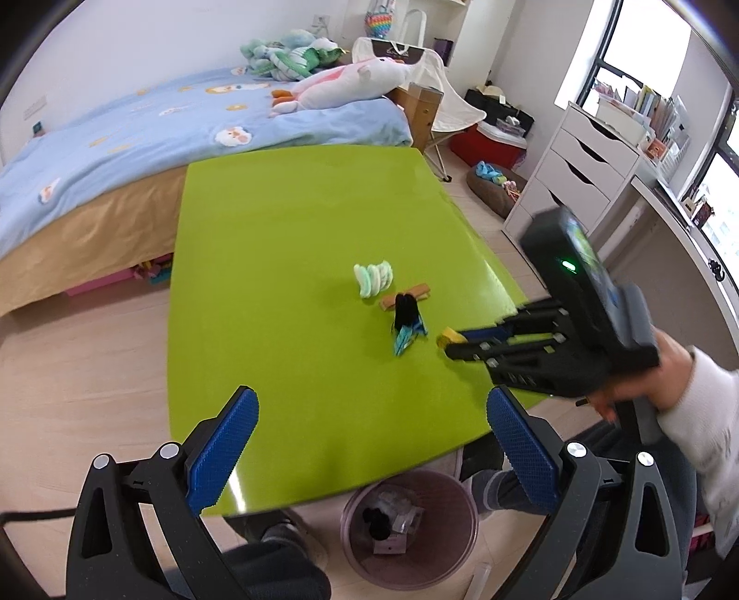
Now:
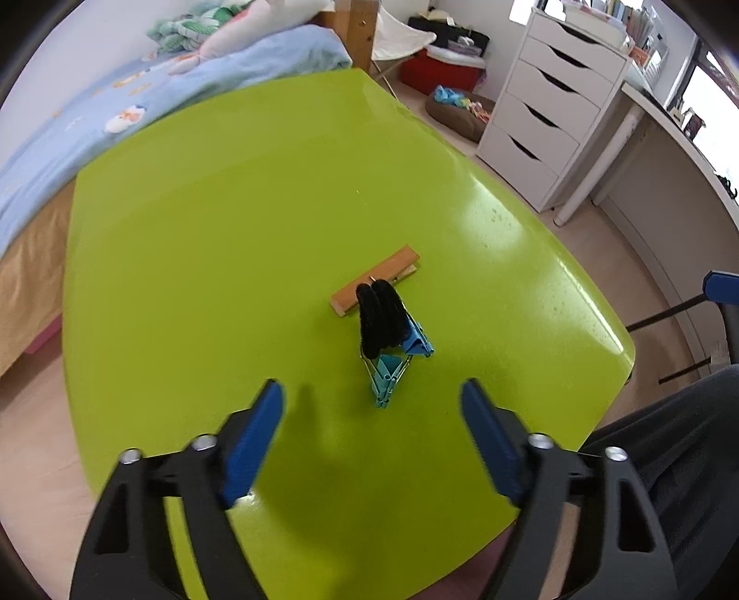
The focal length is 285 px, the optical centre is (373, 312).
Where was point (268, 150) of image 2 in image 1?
[349, 205]
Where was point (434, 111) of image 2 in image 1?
[473, 184]
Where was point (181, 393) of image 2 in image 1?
[284, 327]
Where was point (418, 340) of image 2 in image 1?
[421, 325]
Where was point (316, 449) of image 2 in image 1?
[358, 369]
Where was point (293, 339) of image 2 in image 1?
[356, 315]
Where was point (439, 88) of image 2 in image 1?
[481, 163]
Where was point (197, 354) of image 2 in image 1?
[298, 310]
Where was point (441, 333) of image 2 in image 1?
[434, 330]
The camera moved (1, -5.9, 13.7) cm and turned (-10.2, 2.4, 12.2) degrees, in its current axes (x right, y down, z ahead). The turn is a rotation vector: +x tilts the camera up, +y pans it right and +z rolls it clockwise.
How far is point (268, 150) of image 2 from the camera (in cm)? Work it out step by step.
Same point in image 1: (349, 205)
Lens distortion: too large to triangulate
Depth ≈ 22.9 cm
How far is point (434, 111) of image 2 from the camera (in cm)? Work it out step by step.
Same point in image 1: (473, 184)
Lens distortion: too large to triangulate
Depth ≈ 104.1 cm
